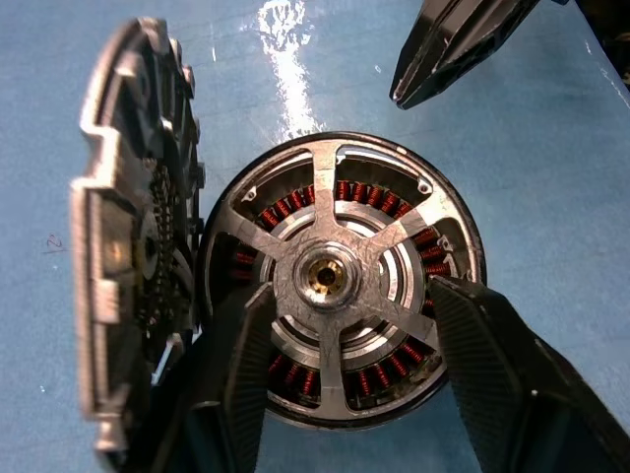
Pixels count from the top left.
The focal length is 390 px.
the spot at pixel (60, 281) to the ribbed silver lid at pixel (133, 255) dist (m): 0.152
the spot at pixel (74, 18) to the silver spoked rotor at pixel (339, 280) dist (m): 0.251
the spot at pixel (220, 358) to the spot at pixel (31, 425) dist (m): 0.159
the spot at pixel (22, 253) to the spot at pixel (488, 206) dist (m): 0.228
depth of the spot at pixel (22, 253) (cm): 19.3
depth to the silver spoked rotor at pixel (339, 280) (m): 0.117
